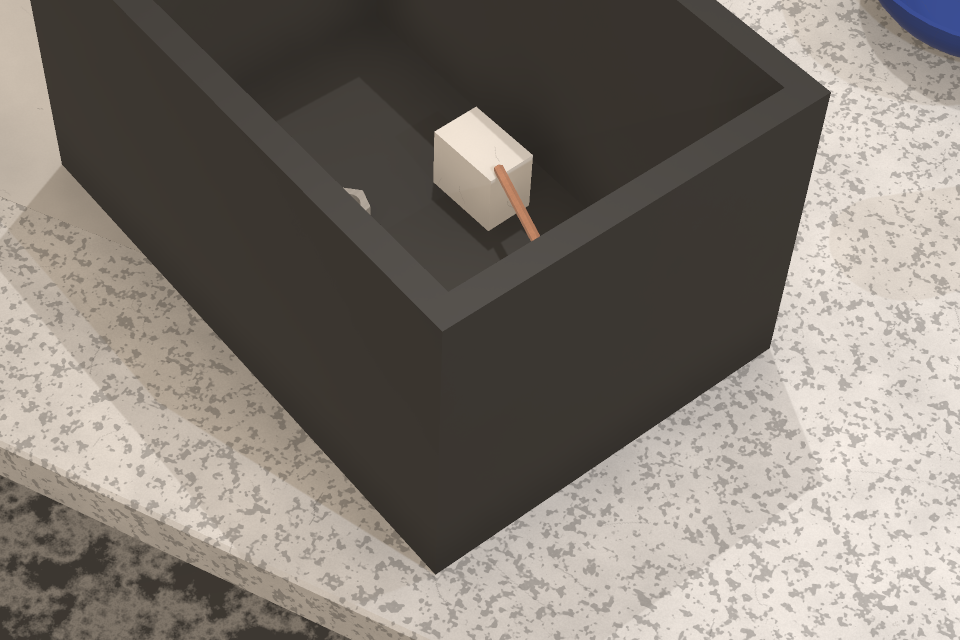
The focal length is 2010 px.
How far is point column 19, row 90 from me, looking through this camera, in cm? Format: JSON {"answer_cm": 103.1}
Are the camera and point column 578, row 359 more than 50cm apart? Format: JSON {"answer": true}
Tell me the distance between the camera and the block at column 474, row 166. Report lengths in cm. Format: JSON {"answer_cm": 95.6}
